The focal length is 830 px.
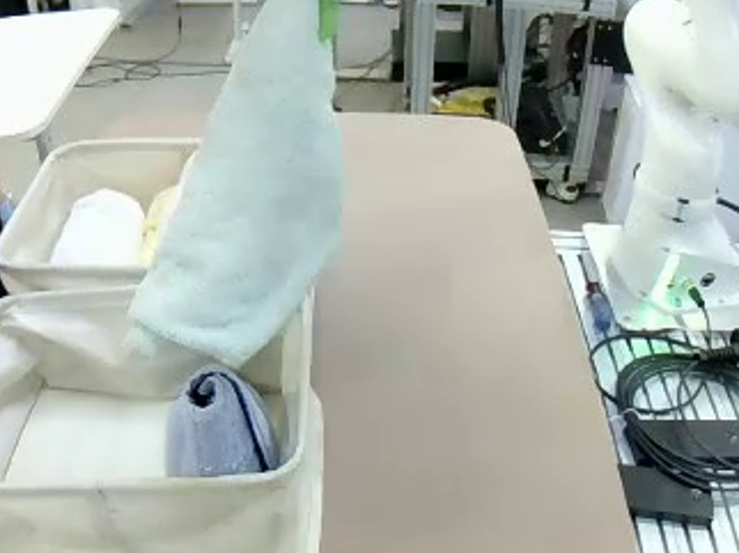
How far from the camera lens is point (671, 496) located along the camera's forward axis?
843mm

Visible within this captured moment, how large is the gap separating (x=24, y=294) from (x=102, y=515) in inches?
9.70

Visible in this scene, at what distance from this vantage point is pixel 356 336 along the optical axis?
0.822 m

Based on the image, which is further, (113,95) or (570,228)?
(113,95)

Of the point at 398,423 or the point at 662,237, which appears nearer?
the point at 398,423

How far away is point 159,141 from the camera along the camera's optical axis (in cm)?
84.9

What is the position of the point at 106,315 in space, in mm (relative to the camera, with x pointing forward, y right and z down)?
(678, -222, 30)

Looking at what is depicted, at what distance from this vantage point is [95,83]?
3640mm

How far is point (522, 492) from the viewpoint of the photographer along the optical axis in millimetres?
678

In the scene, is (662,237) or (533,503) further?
(662,237)

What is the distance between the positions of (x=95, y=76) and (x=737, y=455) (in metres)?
3.477

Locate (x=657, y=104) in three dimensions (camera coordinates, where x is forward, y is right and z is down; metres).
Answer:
(1.003, 0.366, -0.224)

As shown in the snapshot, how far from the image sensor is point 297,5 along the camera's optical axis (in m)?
0.477

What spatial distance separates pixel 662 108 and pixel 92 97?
3.040 metres

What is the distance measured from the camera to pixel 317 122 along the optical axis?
1.593ft

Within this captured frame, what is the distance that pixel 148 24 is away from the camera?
167.14 inches

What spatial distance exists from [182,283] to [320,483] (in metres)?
0.267

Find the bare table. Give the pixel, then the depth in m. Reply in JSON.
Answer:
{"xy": [453, 409], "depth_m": 0.749}
